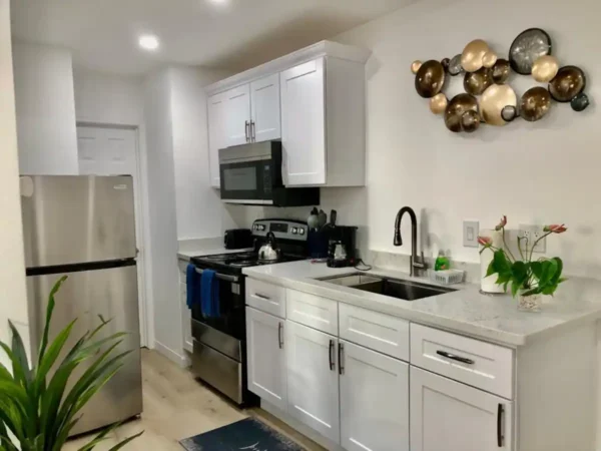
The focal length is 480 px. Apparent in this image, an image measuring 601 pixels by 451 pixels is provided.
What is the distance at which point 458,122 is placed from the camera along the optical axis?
2432mm

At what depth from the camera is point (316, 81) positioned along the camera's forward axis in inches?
112

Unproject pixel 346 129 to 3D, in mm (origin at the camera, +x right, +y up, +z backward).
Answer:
(276, 580, -2936)

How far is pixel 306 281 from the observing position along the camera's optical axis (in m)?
2.58

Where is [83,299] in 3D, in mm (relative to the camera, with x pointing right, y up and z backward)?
(-1267, -430, -2828)

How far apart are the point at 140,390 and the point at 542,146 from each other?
268cm

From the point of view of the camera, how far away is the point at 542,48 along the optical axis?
6.81ft

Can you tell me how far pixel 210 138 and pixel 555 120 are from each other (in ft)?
8.69

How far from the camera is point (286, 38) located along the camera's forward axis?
128 inches

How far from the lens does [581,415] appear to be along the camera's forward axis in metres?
1.92

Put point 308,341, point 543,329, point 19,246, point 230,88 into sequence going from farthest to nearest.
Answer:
point 230,88 → point 308,341 → point 19,246 → point 543,329

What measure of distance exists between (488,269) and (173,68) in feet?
9.61

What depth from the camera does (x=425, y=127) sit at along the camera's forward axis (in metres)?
2.66

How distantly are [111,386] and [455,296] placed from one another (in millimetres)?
2117

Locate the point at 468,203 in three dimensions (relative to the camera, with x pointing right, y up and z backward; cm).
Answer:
(85, 11, -247)

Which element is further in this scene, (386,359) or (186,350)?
(186,350)

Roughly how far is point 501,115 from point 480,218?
51 cm

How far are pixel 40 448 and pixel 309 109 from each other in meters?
2.20

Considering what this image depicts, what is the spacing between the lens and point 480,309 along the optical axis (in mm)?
1914

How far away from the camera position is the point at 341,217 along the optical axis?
3240 mm

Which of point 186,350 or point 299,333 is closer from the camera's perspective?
point 299,333

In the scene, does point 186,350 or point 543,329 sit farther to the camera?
point 186,350

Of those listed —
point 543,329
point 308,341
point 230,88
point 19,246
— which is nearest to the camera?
point 543,329
